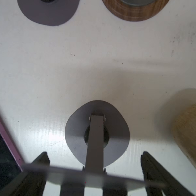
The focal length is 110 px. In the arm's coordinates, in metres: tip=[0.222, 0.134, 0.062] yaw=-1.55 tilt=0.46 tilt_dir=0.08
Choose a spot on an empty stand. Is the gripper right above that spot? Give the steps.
Empty stand: at (78, 130)
Spot straight below the gripper: (94, 159)
Offset right in the image: about -0.022 m
Offset up in the image: about 0.007 m
Image right, in the arm's axes = (cos(yaw), sin(yaw)) = (cos(-1.55), sin(-1.55)) = (0.021, -1.000)
Image up, in the arm's axes = (-sin(yaw), cos(yaw)) = (1.000, 0.021)
Move = offset right * image right + offset up * image up = -0.022 * (0.021, -1.000) + 0.007 * (1.000, 0.021) = (0.007, 0.022) m
Target = tip + move = (0.222, 0.134) + (0.007, 0.022) = (0.229, 0.156) m
Length of the move = sqrt(0.007^2 + 0.022^2) = 0.023 m
Lined up (within 0.02 m)? 0.023 >= 0.02, so no
